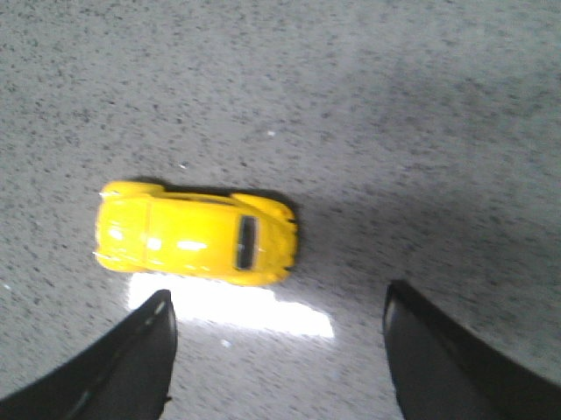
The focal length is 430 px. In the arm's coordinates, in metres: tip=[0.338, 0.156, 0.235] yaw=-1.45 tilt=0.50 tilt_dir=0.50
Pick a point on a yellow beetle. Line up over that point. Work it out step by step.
Yellow beetle: pixel (237, 238)
Where the gripper would land: (331, 281)
Gap right in the picture ≈ -0.042 m
Gap up in the picture ≈ 0.023 m
Picture right, in the arm's axes = (cos(yaw), sin(yaw)) = (cos(-1.45), sin(-1.45)) = (0.121, -0.993)
Picture up, in the arm's axes = (-sin(yaw), cos(yaw)) = (0.993, 0.121)
Move = gap right × picture right + gap up × picture up = -0.042 × (0.121, -0.993) + 0.023 × (0.993, 0.121) = (0.018, 0.044) m
New position = tip + move = (0.338, 0.156) + (0.018, 0.044) = (0.356, 0.200) m
Distance to move = √(0.018² + 0.044²) = 0.048 m
Lined up before the move (within 0.02 m)? 0.048 ≥ 0.02, so no
